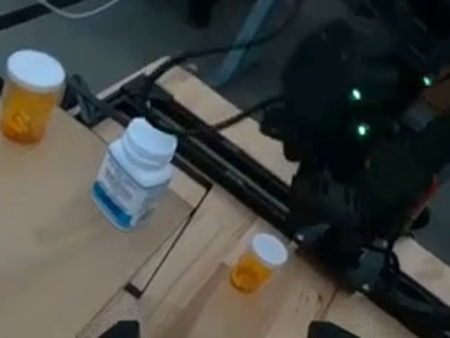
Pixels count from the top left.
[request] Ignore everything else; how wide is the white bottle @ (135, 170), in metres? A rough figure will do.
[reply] 0.05 metres
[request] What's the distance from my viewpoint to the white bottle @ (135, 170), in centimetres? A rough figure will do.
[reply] 42 centimetres
